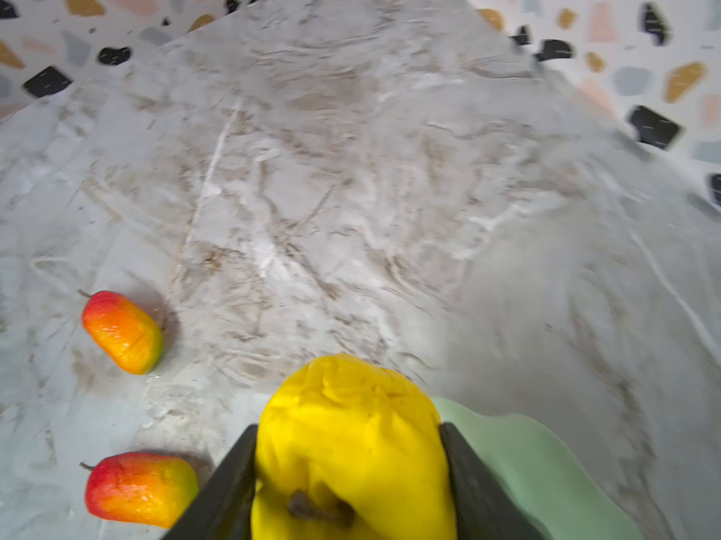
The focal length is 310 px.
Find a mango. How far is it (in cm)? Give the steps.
Location: (122, 328)
Edge pixels: (90, 297), (156, 363)
Size in pixels = √((156 - 90)² + (363 - 297)²) = 93 px
True size ≈ 8.1 cm
Distance = focal length × true size / size in pixels = 310 × 8.1 / 93 = 27.0 cm
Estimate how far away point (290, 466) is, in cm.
7.9
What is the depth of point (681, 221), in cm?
32.8
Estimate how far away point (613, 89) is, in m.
0.383
